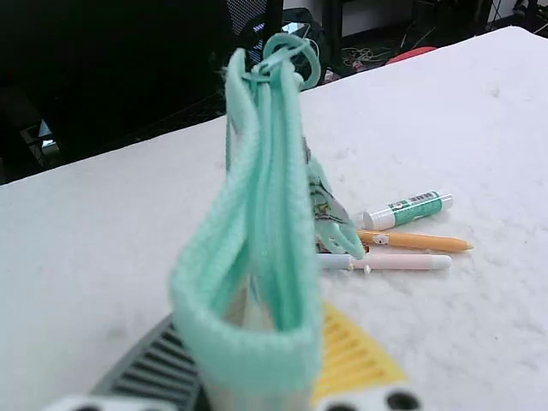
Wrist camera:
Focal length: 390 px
Which has the larger distance to the camera, point (160, 221) or point (220, 162)?
point (220, 162)
What distance is point (392, 73) from the camera at, in millimetres?
565 mm
Estimate the distance between the camera and point (340, 108). Give it in millimetres.
507 mm
From where this photo was taken, how far away is point (99, 17), in millimetres?
572 mm
how about point (521, 340), is it farther than 400 mm from the camera
no
Please compute the straight-line distance between point (160, 221) and point (99, 17). Give it in millimetres.
377 mm
